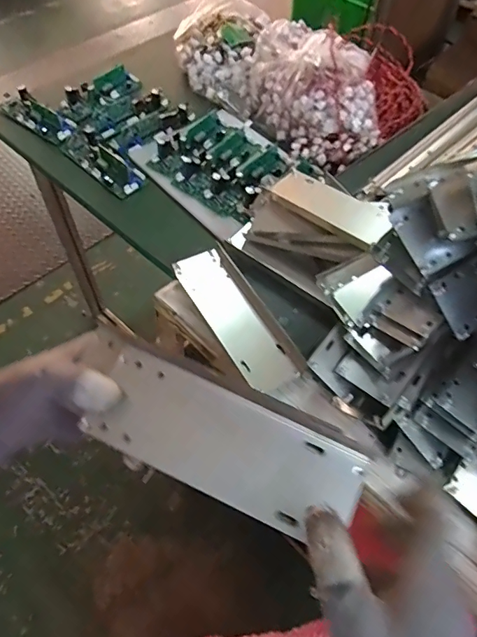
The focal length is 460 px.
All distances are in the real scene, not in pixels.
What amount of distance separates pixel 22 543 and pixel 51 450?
222 millimetres

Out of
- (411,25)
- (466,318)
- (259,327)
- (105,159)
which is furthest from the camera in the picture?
(411,25)

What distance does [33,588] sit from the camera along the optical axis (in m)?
1.05

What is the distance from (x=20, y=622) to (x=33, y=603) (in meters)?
0.04

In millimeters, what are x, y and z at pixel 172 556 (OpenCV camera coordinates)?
(-155, 560, 1082)

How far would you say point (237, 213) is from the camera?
717mm

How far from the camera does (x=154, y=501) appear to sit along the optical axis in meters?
1.16

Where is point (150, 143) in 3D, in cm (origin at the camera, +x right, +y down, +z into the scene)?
(-15.5, -31.0, 81.4)

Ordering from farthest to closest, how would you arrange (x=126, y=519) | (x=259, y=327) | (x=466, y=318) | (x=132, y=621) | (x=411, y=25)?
(x=411, y=25) → (x=126, y=519) → (x=132, y=621) → (x=259, y=327) → (x=466, y=318)

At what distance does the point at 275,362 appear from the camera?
491 millimetres

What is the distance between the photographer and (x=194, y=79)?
3.028 ft

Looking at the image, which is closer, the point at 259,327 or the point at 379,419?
the point at 379,419

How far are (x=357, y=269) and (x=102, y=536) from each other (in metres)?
0.95

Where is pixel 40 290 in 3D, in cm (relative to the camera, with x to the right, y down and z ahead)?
(-65.9, -9.2, 152.7)

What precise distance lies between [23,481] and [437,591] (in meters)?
1.16

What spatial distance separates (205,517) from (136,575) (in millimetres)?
197

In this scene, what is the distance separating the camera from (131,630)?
98.1cm

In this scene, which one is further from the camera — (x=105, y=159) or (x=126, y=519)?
(x=126, y=519)

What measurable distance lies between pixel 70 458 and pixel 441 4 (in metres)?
2.36

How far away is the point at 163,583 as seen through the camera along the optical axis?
3.425ft

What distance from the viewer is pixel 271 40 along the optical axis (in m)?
0.88

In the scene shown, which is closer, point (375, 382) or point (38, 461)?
point (375, 382)

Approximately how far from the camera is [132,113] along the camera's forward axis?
0.87 meters
